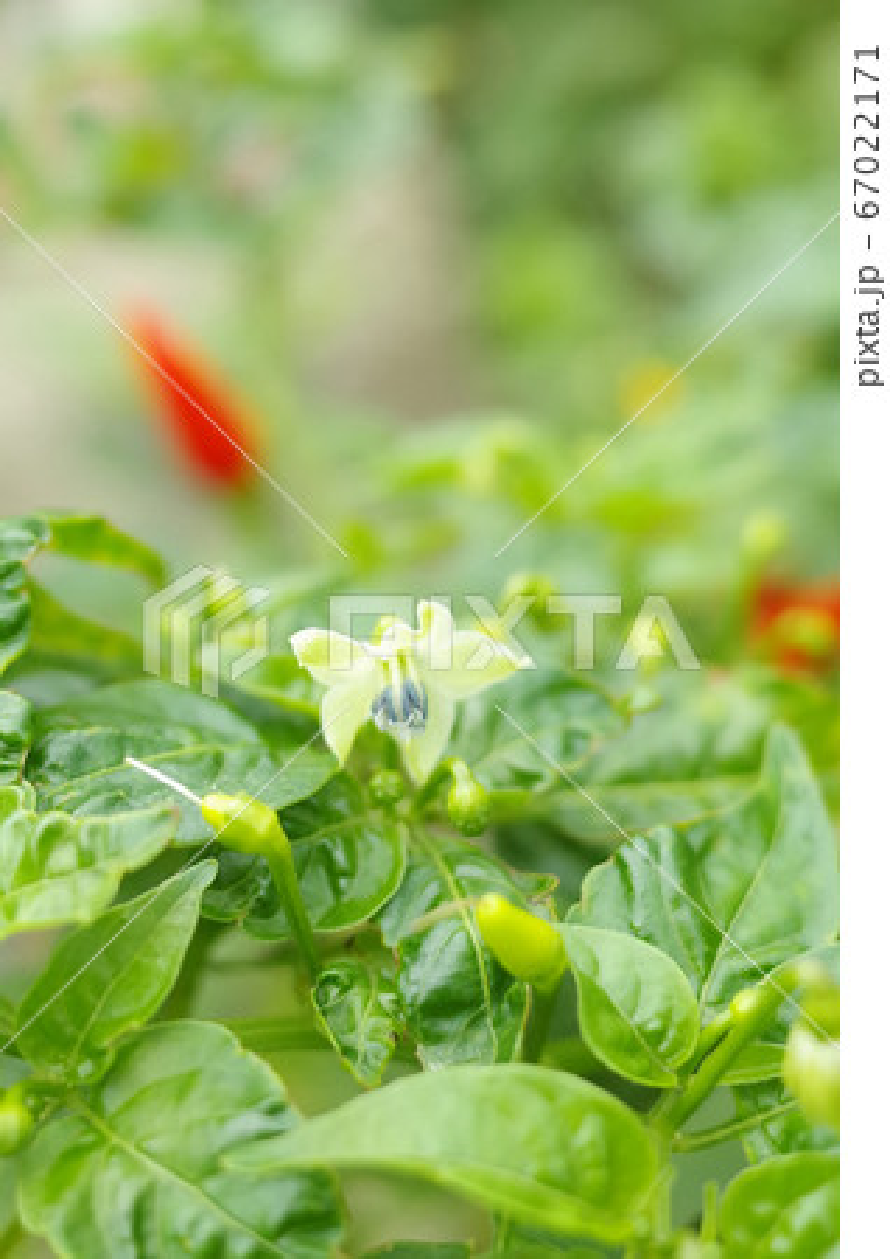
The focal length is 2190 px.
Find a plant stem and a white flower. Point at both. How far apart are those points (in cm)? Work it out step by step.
Plant stem: pixel (292, 905), depth ≈ 21.7 cm
White flower: pixel (401, 681), depth ≈ 22.8 cm
Offset across the image ≈ 2.4 cm
Depth offset = 22.8 - 21.7 = 1.1 cm
Total distance = sqrt(offset across the image^2 + depth offset^2) = sqrt(2.4^2 + 1.1^2) = 2.6 cm
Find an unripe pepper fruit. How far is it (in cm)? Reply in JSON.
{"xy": [521, 941], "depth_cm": 20.8}
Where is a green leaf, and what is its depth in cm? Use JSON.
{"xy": [491, 1142], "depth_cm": 18.5}
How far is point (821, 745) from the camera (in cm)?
28.9
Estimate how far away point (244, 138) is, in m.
0.473
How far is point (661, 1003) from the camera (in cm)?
21.0
